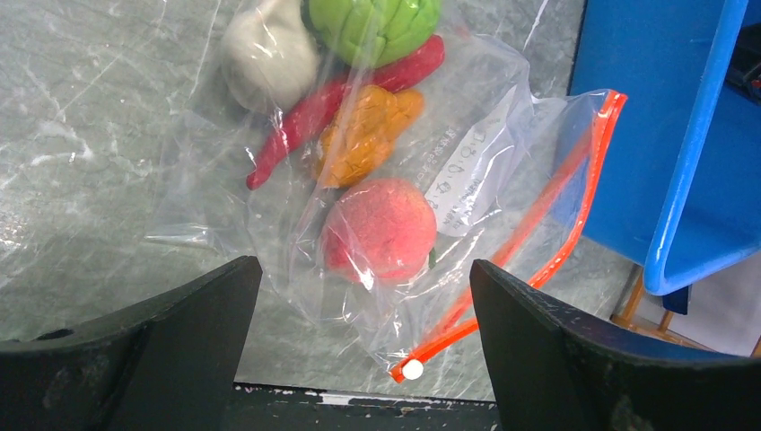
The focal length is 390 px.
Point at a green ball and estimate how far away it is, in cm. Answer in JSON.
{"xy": [373, 30], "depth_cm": 19.4}
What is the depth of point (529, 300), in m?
0.10
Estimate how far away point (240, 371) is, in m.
0.27
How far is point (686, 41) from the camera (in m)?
0.28
